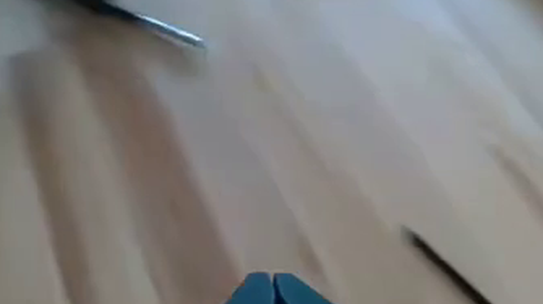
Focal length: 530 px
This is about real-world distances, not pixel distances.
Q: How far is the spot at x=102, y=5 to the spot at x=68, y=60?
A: Estimated: 5.0 cm.
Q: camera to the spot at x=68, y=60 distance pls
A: It's about 34.7 cm away.
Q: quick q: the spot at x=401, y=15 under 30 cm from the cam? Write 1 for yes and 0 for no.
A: 0
